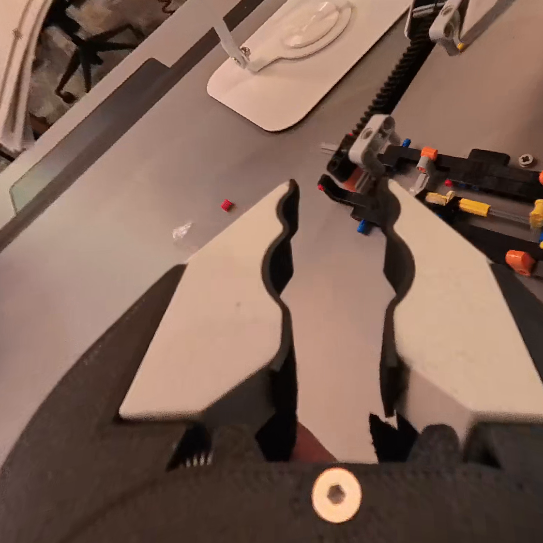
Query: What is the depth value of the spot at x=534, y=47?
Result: Estimated at 22.3 centimeters.
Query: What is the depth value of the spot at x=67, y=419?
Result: Estimated at 7.1 centimeters.
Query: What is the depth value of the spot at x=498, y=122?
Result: Estimated at 21.8 centimeters.
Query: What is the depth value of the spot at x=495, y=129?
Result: Estimated at 21.7 centimeters.
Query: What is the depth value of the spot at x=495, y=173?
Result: Estimated at 19.6 centimeters.
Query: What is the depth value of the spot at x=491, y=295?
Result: Estimated at 7.8 centimeters.
